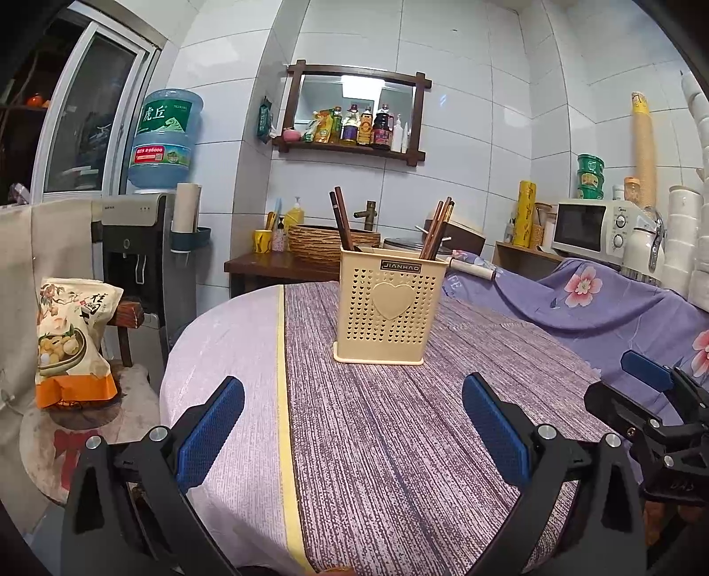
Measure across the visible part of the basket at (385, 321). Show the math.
Actual size ≈ 13.2 cm
Edges: (339, 303), (435, 312)
Size in pixels = √((435 - 339)² + (312 - 303)²) = 96 px
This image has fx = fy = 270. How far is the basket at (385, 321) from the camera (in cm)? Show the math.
Depth = focal length · actual size / size in pixels = 270 · 13.2 / 96 = 37.1 cm
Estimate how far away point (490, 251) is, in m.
1.405
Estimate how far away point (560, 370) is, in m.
0.381
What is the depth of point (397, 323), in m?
0.364
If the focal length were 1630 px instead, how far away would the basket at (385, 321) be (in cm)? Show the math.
Depth = focal length · actual size / size in pixels = 1630 · 13.2 / 96 = 224.1 cm
